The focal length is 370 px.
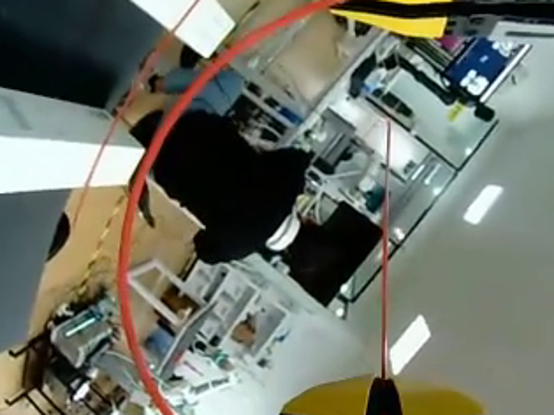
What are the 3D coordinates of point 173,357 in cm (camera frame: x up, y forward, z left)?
(-128.4, 302.9, 98.9)

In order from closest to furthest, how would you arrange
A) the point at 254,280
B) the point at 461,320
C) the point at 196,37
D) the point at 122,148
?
the point at 196,37 → the point at 122,148 → the point at 461,320 → the point at 254,280

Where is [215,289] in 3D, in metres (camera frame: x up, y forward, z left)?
(-1.038, 4.739, 0.835)

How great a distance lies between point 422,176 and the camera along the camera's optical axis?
5.893 meters

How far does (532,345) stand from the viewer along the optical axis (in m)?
1.788

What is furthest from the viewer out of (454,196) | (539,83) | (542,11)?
(454,196)

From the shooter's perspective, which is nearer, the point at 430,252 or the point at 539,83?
the point at 539,83

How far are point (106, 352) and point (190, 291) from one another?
109.4 centimetres

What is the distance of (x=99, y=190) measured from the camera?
6.627ft

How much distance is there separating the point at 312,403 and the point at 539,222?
344.4cm

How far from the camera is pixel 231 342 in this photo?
15.917 feet

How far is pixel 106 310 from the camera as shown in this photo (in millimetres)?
2713

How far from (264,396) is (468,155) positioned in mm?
5072

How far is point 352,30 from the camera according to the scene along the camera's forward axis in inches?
119.66

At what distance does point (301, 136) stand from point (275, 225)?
620mm

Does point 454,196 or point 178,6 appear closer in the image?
point 178,6

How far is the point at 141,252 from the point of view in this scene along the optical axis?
3.123 m

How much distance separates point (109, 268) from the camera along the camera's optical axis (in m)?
2.728

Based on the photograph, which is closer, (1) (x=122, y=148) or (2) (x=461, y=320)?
(1) (x=122, y=148)

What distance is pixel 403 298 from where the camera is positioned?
4792 mm

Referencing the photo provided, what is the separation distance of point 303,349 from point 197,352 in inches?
60.38

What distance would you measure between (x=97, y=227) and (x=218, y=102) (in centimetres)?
124.4

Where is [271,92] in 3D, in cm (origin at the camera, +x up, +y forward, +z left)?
(62.3, 197.2, 5.0)
